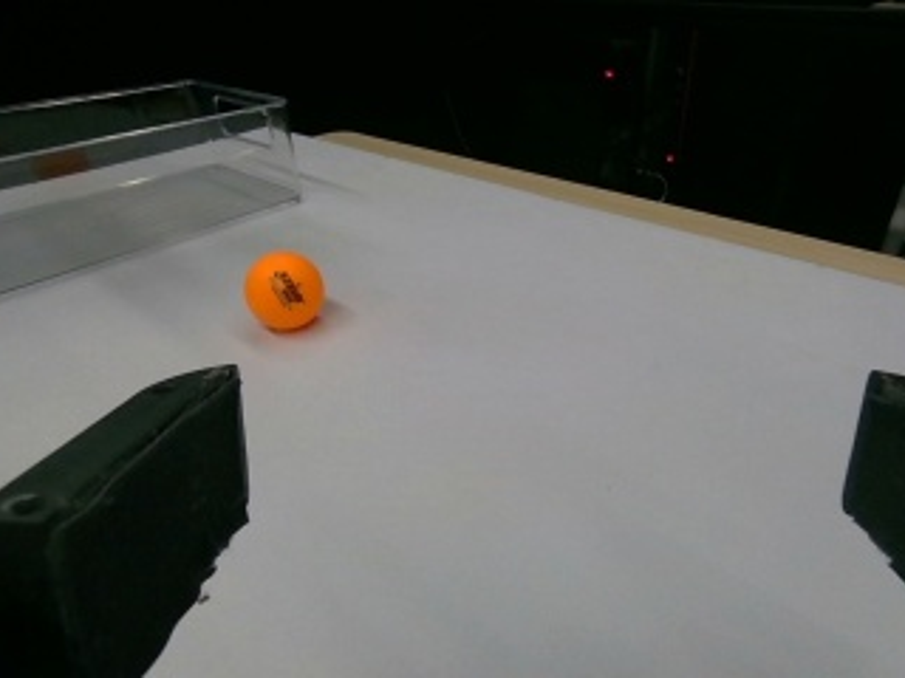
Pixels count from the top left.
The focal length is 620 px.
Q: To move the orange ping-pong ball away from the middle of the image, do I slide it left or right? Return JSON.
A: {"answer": "left"}
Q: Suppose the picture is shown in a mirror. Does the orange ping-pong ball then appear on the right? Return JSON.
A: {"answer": "yes"}
